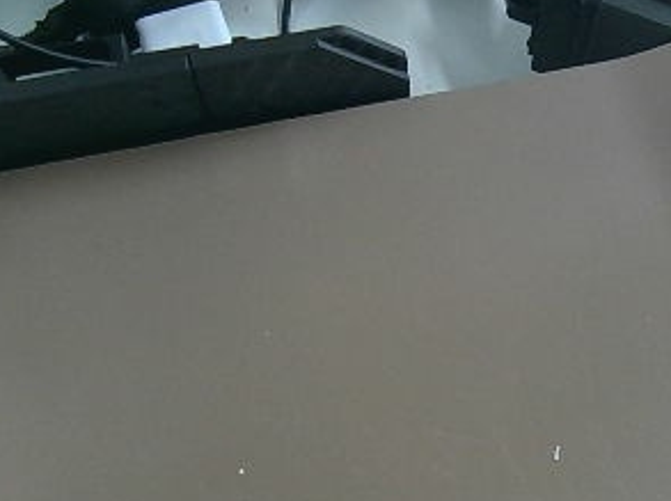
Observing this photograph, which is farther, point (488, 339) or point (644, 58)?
point (644, 58)

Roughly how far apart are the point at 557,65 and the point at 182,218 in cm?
25.5

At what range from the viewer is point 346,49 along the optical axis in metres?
0.542

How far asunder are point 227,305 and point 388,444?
10.4cm

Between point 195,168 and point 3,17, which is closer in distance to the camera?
point 195,168

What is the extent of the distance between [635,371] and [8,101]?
322 mm

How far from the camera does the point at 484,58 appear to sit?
69.7cm

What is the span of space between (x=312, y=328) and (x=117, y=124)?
0.142 m

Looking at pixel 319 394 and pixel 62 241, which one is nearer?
pixel 319 394

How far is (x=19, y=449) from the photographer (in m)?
0.506

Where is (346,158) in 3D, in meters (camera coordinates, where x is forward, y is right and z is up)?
(0.557, 0.006, 0.047)

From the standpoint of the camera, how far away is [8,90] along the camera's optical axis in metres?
0.529

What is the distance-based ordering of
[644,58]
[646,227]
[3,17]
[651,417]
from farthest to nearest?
[3,17], [644,58], [646,227], [651,417]

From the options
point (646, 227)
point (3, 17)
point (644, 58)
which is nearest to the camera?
point (646, 227)

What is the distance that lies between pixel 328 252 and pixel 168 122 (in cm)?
10.6

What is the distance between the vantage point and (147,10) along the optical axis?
691 millimetres

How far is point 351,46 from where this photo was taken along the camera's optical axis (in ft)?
1.775

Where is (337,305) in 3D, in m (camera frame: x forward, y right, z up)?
(0.525, 0.001, -0.027)

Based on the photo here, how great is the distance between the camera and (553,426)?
19.45 inches

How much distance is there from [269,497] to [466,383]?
106mm

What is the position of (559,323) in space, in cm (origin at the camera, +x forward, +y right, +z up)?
(51.4, 11.0, -3.6)

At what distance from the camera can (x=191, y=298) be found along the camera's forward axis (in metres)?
0.532

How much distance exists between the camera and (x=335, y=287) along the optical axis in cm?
52.9
